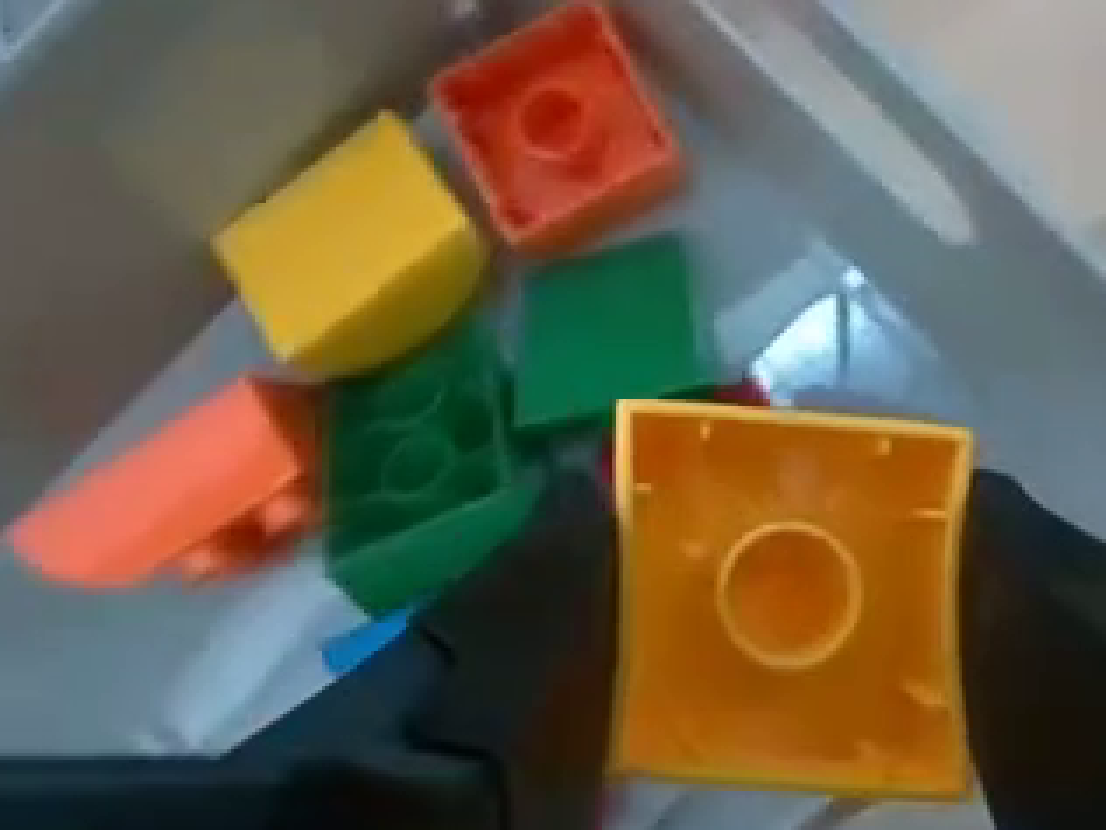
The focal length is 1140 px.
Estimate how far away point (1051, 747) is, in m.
0.079
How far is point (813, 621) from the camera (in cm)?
9.7
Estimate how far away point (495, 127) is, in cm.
19.1
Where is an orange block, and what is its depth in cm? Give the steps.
Location: (176, 481)
Edge pixels: (65, 584), (321, 432)
Apparent size = √((321 - 65)² + (584 - 432)²) = 298 px
Actual size ≈ 4.8 cm
Depth = focal length · actual size / apparent size = 1140 · 4.8 / 298 = 18.4 cm
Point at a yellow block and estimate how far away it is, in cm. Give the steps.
Location: (351, 239)
Edge pixels: (256, 326), (454, 194)
Apparent size = √((454 - 256)² + (326 - 194)²) = 238 px
Actual size ≈ 3.9 cm
Depth = focal length · actual size / apparent size = 1140 · 3.9 / 238 = 18.7 cm
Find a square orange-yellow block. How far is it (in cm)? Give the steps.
Location: (789, 600)
Edge pixels: (790, 791), (795, 409)
Apparent size = √((795 - 790)² + (791 - 409)²) = 382 px
Actual size ≈ 3.2 cm
Depth = focal length · actual size / apparent size = 1140 · 3.2 / 382 = 9.5 cm
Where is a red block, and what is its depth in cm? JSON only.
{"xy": [558, 124], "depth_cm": 19.0}
